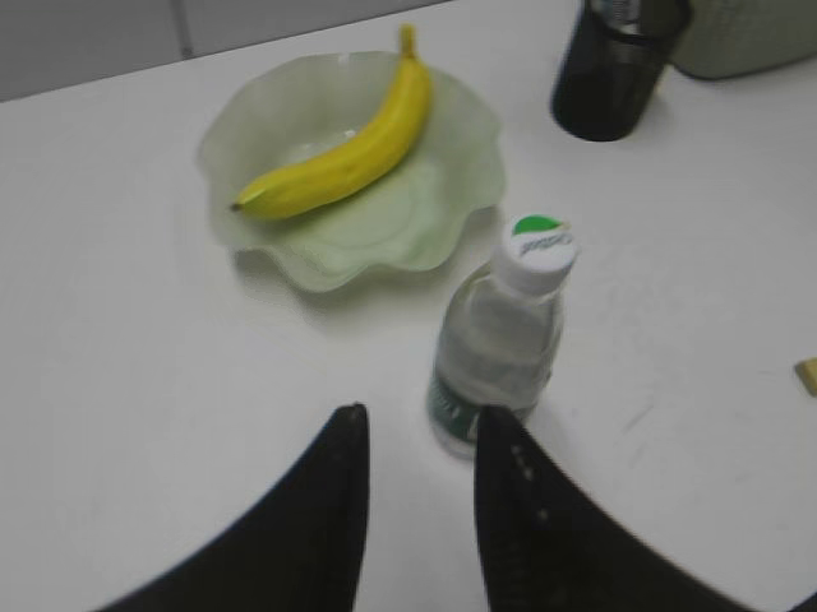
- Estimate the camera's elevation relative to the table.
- ~35.9 cm
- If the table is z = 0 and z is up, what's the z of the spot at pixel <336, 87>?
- ~3.7 cm
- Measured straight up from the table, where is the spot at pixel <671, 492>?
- ~0.0 cm
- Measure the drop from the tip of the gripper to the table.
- ~24.2 cm
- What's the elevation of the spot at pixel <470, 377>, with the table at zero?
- ~9.5 cm
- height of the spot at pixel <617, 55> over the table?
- ~8.1 cm
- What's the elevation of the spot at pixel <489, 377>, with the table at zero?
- ~10.0 cm
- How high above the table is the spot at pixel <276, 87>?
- ~4.8 cm
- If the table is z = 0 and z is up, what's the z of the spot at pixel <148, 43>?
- ~2.2 cm
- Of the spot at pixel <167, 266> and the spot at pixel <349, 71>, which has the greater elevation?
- the spot at pixel <349, 71>
